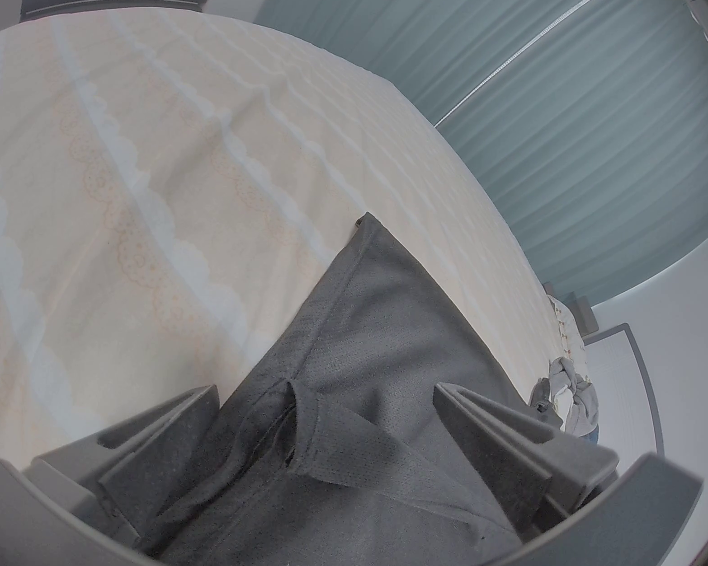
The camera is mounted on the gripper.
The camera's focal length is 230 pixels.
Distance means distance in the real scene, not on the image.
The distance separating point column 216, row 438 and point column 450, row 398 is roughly 0.092m.
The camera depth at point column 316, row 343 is 0.119m.
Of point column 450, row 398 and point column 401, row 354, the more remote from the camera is point column 401, row 354.
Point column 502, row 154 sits 1.167m from the camera.
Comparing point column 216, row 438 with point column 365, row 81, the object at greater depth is point column 365, row 81.
